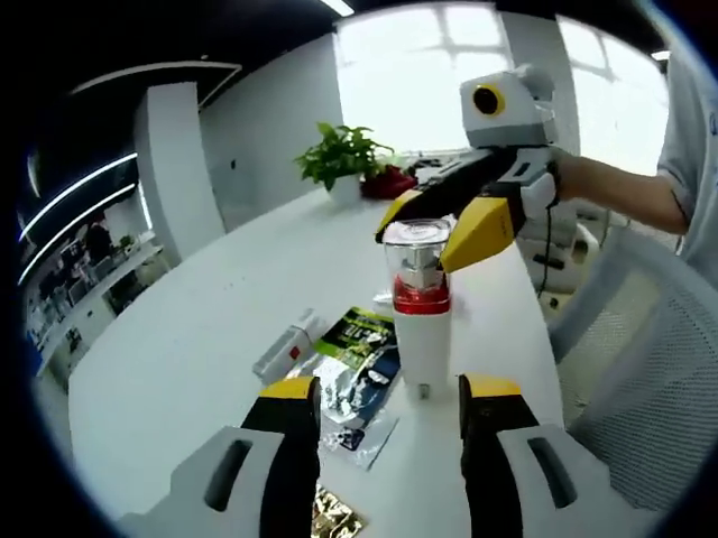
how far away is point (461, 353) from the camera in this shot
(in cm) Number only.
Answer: 24.9
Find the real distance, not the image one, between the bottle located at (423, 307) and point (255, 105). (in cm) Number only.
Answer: 310.1
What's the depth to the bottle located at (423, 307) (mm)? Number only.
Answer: 138
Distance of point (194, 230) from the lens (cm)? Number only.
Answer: 194.3
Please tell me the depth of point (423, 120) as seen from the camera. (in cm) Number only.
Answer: 183.0
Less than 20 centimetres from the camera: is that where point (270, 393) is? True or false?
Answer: True.
